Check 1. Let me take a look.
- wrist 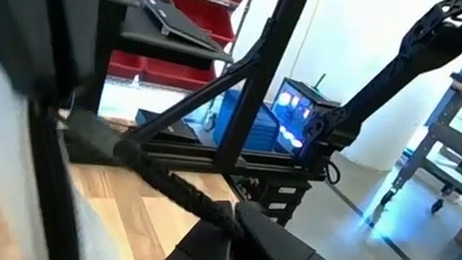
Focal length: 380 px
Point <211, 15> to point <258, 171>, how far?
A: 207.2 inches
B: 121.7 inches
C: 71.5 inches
C
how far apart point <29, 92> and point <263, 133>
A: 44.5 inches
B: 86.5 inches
B
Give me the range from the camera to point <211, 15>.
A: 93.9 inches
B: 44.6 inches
A
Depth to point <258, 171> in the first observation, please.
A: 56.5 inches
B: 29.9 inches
B
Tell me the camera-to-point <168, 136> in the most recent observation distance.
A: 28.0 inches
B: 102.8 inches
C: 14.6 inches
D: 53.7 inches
A
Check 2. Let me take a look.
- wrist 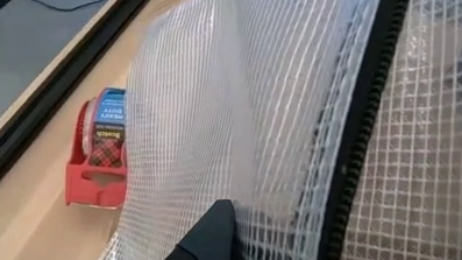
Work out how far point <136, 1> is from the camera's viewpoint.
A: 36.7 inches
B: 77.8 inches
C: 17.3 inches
C
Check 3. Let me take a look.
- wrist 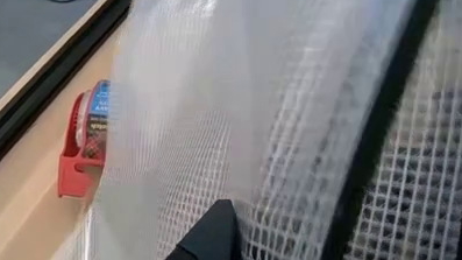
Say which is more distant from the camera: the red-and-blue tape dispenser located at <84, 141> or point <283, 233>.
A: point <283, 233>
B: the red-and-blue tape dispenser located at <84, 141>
B
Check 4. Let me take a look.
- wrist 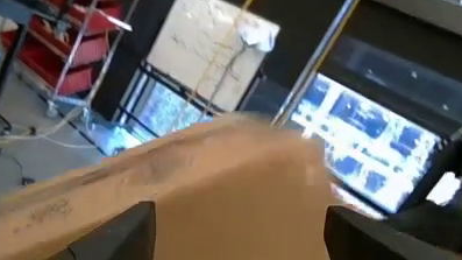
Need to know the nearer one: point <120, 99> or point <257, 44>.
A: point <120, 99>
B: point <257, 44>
B
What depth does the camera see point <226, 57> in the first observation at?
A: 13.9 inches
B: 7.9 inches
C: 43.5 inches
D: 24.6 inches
C
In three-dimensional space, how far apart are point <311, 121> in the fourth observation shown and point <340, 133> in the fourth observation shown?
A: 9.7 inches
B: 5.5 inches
A
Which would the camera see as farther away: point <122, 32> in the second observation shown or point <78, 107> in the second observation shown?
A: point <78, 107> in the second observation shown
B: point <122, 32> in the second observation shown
B
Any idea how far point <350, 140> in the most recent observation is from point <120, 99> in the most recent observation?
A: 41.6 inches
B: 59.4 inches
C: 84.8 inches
C
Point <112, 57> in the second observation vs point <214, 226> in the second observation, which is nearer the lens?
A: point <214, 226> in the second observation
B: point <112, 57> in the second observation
A
